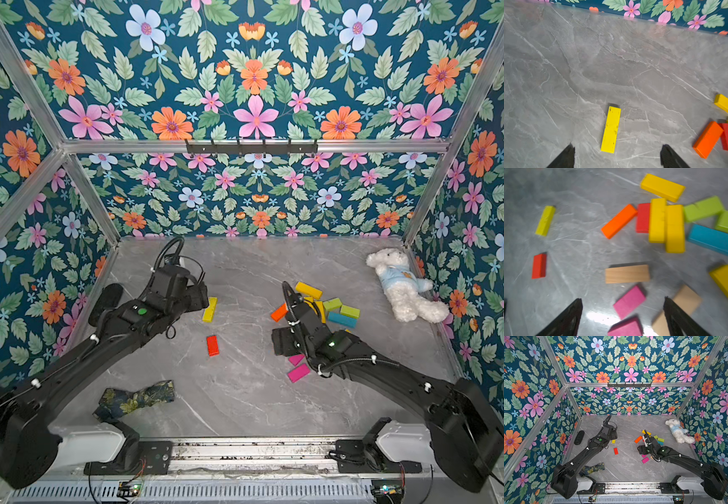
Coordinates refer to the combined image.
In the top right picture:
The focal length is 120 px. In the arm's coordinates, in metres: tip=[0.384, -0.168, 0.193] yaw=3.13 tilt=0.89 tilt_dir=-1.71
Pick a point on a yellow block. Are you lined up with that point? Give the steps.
Yellow block: at (611, 129)
Where the gripper would land if lowered straight down: (608, 143)
Error right in the image ≈ 0.005 m
Error up in the image ≈ 0.026 m
Image right, in the arm's axes = (cos(yaw), sin(yaw)) = (cos(3.13), sin(3.13)) = (-1.000, 0.012)
Image up, in the arm's axes = (-sin(yaw), cos(yaw)) = (-0.012, -1.000)
Move = error right × image right + error up × image up = 0.005 × (-1.000, 0.012) + 0.026 × (-0.012, -1.000) = (-0.005, -0.026) m
New position = tip + move = (0.384, -0.168) + (-0.005, -0.026) = (0.379, -0.194) m
Length of the move = √((-0.005)² + (-0.026)²) = 0.026 m
Lined up (within 0.02 m)? 0.026 ≥ 0.02, so no
